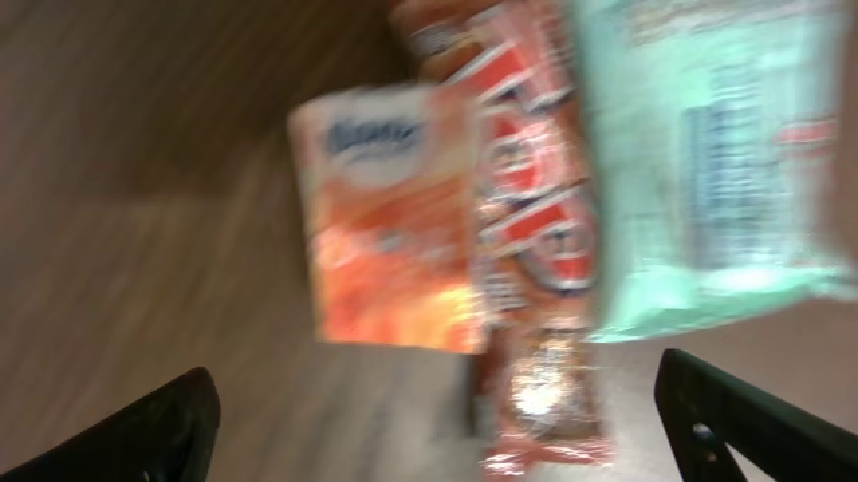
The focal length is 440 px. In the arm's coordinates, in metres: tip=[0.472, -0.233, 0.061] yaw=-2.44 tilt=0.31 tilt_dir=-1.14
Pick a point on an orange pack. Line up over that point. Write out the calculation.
Orange pack: at (389, 213)
Going straight down, the gripper lands at: (413, 332)
Error right in the picture: about -0.007 m
Error up in the picture: about 0.038 m
Picture right, in the arm's axes = (cos(yaw), sin(yaw)) = (cos(-2.44), sin(-2.44)) = (-0.764, -0.645)
Picture up, in the arm's axes = (-sin(yaw), cos(yaw)) = (0.645, -0.764)
Move = error right * picture right + error up * picture up = -0.007 * (-0.764, -0.645) + 0.038 * (0.645, -0.764) = (0.030, -0.025) m
Goal = tip + move = (0.472, -0.233) + (0.030, -0.025) = (0.502, -0.258) m
Distance to move = sqrt(0.030^2 + (-0.025)^2) = 0.039 m
Lined up before moving (within 0.02 m)? 0.039 >= 0.02, so no
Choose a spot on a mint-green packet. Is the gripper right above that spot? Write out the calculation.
Mint-green packet: at (709, 147)
Going straight down, the gripper lands at: (413, 332)
Error right in the picture: about 0.088 m
Error up in the picture: about 0.058 m
Picture right, in the arm's axes = (cos(yaw), sin(yaw)) = (cos(-2.44), sin(-2.44)) = (-0.764, -0.645)
Picture up, in the arm's axes = (-sin(yaw), cos(yaw)) = (0.645, -0.764)
Move = error right * picture right + error up * picture up = 0.088 * (-0.764, -0.645) + 0.058 * (0.645, -0.764) = (-0.030, -0.101) m
Goal = tip + move = (0.472, -0.233) + (-0.030, -0.101) = (0.442, -0.334) m
Distance to move = sqrt((-0.030)^2 + (-0.101)^2) = 0.105 m
Lined up (within 0.02 m)? 0.105 >= 0.02, so no
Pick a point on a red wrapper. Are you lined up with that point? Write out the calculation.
Red wrapper: at (538, 229)
Going straight down, the gripper lands at: (413, 332)
Error right in the picture: about 0.041 m
Error up in the picture: about 0.032 m
Picture right, in the arm's axes = (cos(yaw), sin(yaw)) = (cos(-2.44), sin(-2.44)) = (-0.764, -0.645)
Picture up, in the arm's axes = (-sin(yaw), cos(yaw)) = (0.645, -0.764)
Move = error right * picture right + error up * picture up = 0.041 * (-0.764, -0.645) + 0.032 * (0.645, -0.764) = (-0.011, -0.051) m
Goal = tip + move = (0.472, -0.233) + (-0.011, -0.051) = (0.461, -0.284) m
Distance to move = sqrt((-0.011)^2 + (-0.051)^2) = 0.052 m
Lined up (within 0.02 m)? 0.052 >= 0.02, so no
